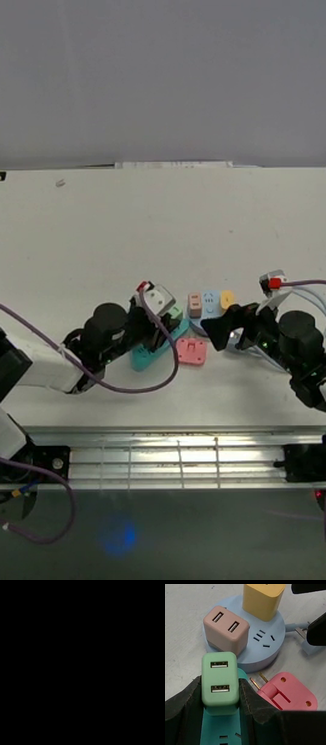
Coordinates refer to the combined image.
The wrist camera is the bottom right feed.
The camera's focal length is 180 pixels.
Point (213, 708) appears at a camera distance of 0.121 m.
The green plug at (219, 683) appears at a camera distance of 0.121 m.
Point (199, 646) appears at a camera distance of 0.235 m.
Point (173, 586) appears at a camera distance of 0.275 m.
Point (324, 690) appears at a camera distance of 0.222 m.
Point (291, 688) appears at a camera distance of 0.203 m.
